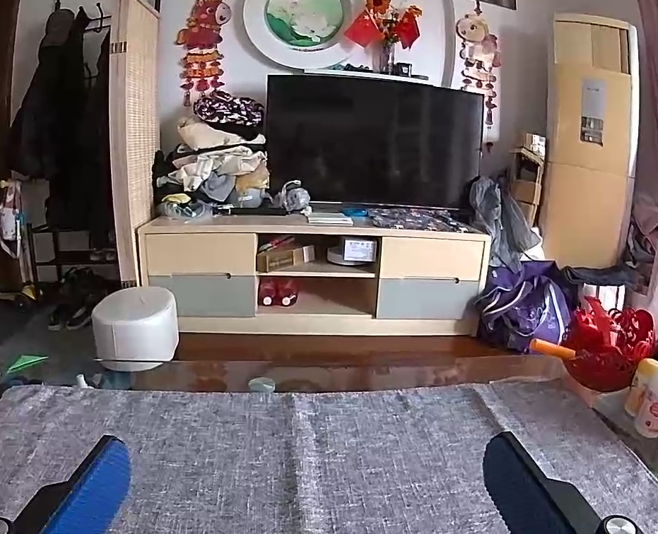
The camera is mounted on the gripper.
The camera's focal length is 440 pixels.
### Please give distance of the white stool at pixel x=136, y=328 from the grey cloth at pixel x=295, y=483. Roughly is fine.
About 3 ft.

### Tell me how far into the scene the white stool at pixel x=136, y=328 sits, measured from the camera. Roughly is fine.
About 4 ft.

### Give me the direct distance from the point at x=411, y=349 to the point at x=581, y=97. Roughly is fine.
About 5 ft.

### how far away is the point at x=189, y=190 from the point at x=651, y=219
Roughly is fine.
About 7 ft.

